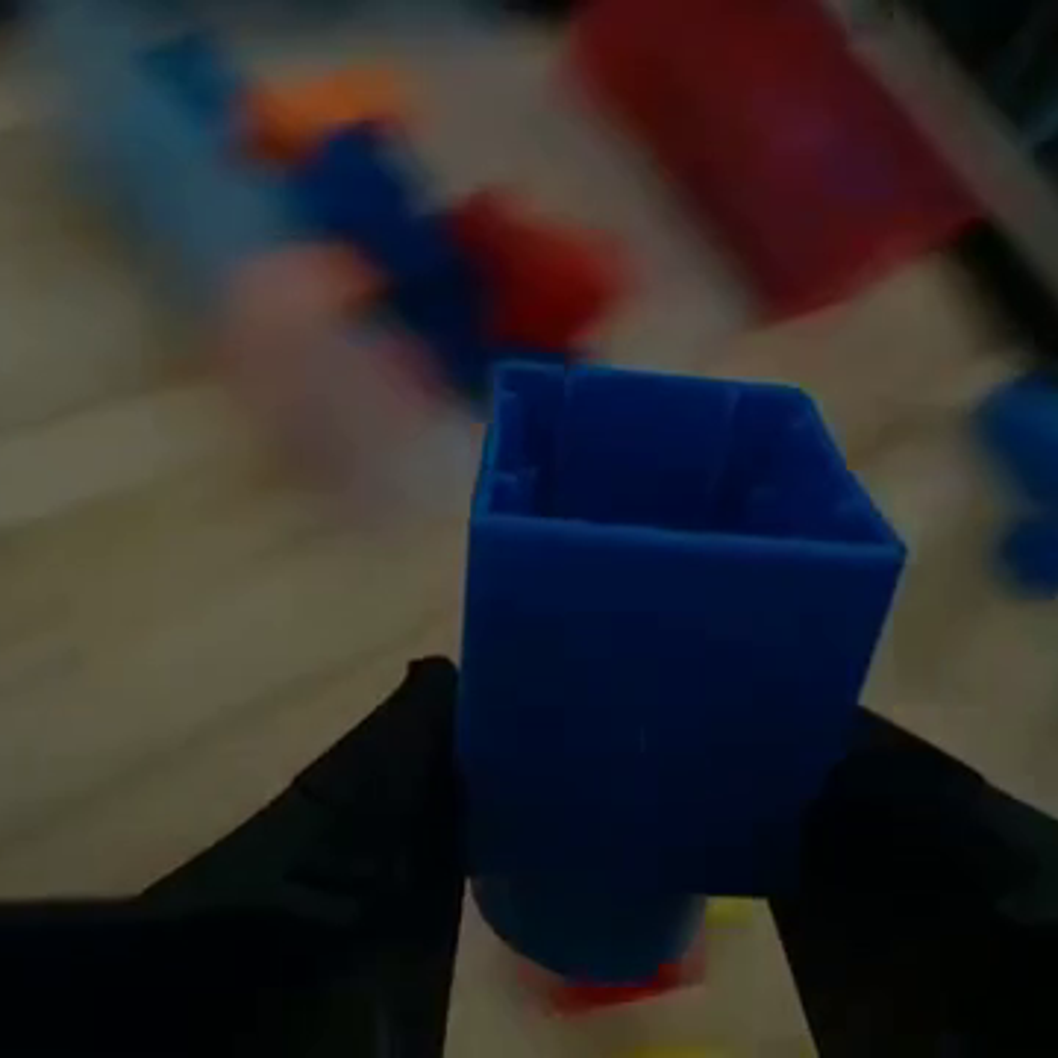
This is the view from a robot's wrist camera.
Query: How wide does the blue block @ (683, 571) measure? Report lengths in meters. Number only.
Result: 0.031
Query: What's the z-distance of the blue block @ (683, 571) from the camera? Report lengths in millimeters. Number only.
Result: 70
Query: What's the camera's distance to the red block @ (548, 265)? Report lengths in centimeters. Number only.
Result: 27.4
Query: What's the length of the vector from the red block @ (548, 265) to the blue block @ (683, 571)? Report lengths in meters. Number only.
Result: 0.220
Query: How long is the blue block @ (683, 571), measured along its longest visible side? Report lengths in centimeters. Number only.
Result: 4.9
